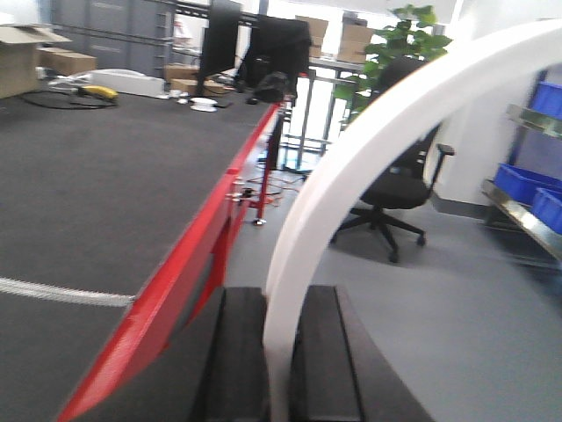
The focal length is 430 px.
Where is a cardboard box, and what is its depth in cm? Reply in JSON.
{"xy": [24, 70], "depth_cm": 152.4}
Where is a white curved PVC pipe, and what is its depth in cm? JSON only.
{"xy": [520, 50], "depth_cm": 8.1}
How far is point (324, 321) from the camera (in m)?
0.092
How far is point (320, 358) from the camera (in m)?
0.081
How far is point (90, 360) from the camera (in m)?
0.496
